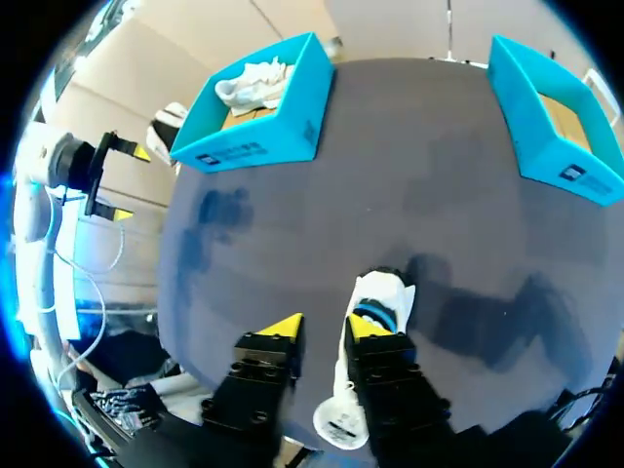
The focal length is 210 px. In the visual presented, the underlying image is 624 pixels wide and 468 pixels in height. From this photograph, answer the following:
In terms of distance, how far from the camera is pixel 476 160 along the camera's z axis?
27.1 centimetres

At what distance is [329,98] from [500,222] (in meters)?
0.436

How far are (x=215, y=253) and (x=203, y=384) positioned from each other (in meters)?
0.430

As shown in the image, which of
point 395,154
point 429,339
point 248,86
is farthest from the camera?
point 248,86

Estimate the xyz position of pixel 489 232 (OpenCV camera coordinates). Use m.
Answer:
(0.264, -0.012, 0.253)

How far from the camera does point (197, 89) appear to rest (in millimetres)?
1296

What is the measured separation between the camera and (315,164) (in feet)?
1.250

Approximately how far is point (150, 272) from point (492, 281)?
2.210 m

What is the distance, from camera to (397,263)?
0.305 m

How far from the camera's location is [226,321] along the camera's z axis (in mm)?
413

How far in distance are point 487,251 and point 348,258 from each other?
23.5cm

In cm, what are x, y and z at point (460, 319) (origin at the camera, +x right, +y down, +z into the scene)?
(21.1, 12.5, 25.4)

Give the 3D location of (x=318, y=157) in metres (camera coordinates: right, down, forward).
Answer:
(-0.015, -0.162, 0.381)

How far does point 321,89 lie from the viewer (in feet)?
1.178

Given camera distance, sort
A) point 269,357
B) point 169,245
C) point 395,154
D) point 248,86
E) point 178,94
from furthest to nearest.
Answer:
point 178,94 > point 169,245 > point 248,86 > point 395,154 > point 269,357

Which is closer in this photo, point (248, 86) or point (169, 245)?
point (248, 86)

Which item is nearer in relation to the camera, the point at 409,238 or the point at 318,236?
the point at 409,238

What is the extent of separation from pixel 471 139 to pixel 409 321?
34.1cm

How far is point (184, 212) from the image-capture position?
21.19 inches

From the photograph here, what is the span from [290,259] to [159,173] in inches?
70.86

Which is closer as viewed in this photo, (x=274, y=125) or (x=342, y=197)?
(x=274, y=125)

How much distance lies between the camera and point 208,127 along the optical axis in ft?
1.563

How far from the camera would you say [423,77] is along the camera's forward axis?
12.60 inches
